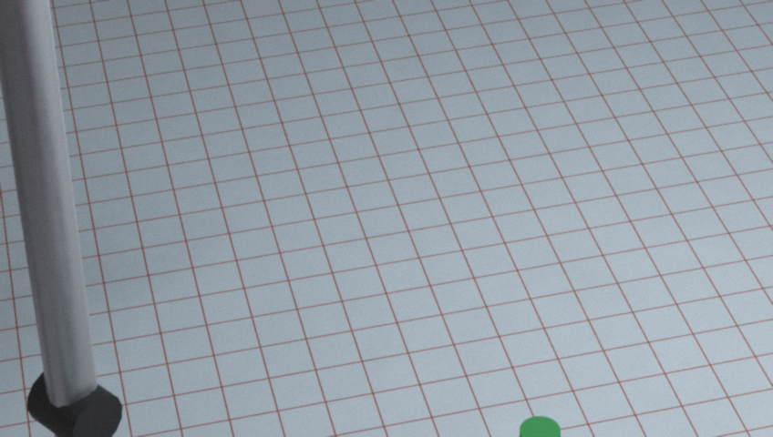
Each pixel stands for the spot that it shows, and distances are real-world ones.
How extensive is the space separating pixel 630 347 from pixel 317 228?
34.4cm

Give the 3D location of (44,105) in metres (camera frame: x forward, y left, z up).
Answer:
(1.305, 0.243, 0.081)

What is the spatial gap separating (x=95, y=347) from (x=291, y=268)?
0.680 feet

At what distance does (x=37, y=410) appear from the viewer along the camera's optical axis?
149.1cm

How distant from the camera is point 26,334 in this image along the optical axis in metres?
1.71

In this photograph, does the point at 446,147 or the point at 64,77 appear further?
the point at 64,77

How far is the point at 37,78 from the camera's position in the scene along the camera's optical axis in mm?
1290

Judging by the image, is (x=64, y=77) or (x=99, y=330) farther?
(x=64, y=77)

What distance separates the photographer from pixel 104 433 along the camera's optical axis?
58.94 inches

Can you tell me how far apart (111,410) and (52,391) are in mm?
52

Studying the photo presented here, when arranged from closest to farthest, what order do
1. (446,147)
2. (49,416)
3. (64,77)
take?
1. (49,416)
2. (446,147)
3. (64,77)

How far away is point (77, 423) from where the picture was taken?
1466 millimetres

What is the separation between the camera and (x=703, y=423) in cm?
159.9

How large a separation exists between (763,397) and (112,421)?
56.9 cm

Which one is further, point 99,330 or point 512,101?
point 512,101

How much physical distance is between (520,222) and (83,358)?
53.9 cm

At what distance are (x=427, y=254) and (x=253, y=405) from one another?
0.851ft

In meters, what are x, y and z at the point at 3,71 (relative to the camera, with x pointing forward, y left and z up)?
(1.291, 0.269, 0.103)

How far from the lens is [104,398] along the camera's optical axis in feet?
4.85

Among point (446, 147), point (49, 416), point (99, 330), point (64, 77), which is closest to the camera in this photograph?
point (49, 416)

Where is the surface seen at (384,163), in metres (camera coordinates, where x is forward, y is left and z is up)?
(1.908, 0.002, 0.057)

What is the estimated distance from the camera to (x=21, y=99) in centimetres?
129.8

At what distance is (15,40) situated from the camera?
1.27 m
